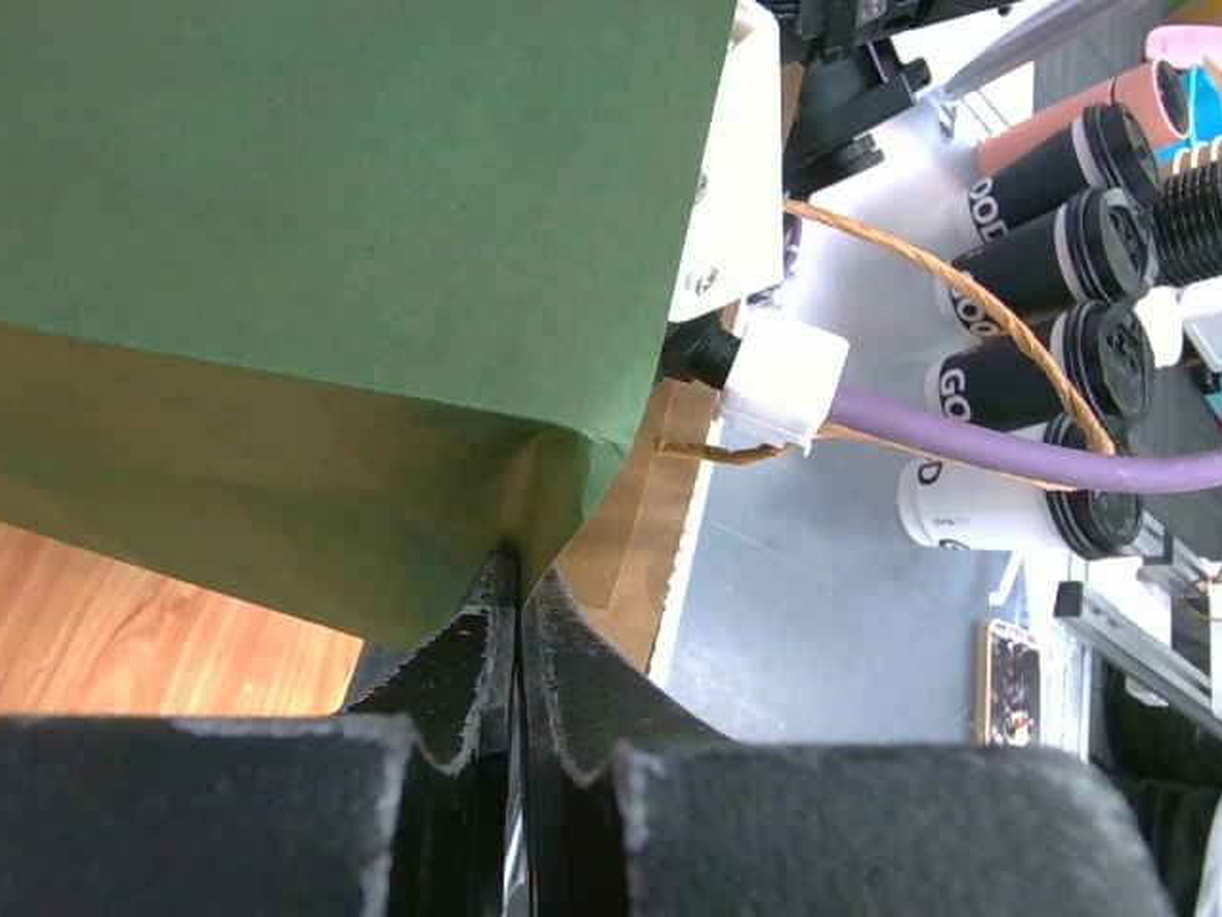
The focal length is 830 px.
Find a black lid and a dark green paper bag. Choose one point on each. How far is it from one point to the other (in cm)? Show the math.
Black lid: pixel (1116, 134), depth ≈ 57.4 cm
Dark green paper bag: pixel (188, 276), depth ≈ 10.3 cm
Offset in the image plane ≈ 50.3 cm
Depth offset = 57.4 − 10.3 = 47.1 cm
Total distance = √(offset in the image plane² + depth offset²) = √(50.3² + 47.1²) = 68.9 cm
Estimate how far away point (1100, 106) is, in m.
0.59
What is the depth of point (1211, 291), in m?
3.07
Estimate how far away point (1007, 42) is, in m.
0.64
